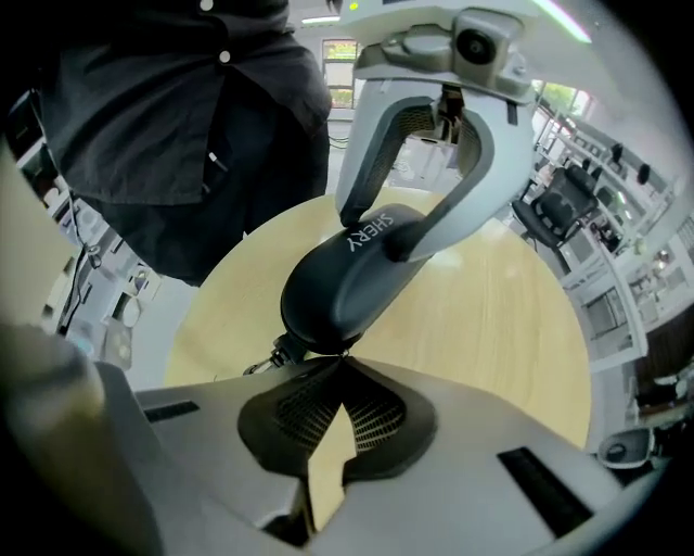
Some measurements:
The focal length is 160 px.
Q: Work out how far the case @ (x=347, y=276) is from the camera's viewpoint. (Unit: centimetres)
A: 11 centimetres.
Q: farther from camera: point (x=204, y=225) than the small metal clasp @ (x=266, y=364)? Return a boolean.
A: True
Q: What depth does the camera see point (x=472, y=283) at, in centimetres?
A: 16 centimetres.
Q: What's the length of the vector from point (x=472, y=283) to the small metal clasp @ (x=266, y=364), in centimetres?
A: 22 centimetres.
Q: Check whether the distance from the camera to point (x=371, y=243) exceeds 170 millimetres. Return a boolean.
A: False
